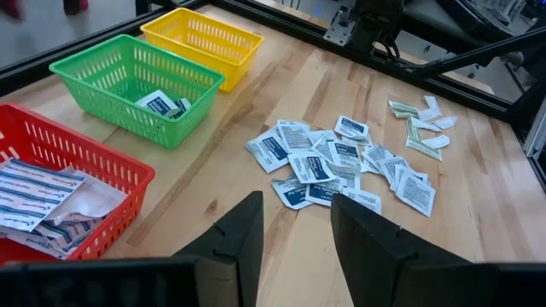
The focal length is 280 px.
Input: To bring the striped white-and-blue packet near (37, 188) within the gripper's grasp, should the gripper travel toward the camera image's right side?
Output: No.
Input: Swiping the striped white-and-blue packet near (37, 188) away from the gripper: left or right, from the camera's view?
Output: Left.
